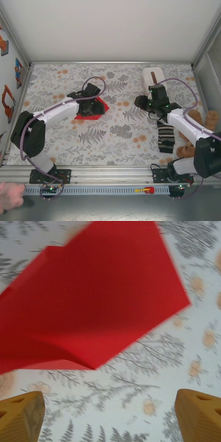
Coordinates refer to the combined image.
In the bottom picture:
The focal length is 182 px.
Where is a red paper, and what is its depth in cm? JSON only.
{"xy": [84, 308], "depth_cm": 14.8}
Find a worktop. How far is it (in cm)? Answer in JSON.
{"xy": [218, 336], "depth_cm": 19.2}
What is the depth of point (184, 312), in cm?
18.1
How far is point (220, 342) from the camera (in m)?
0.194
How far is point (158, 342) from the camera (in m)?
0.179
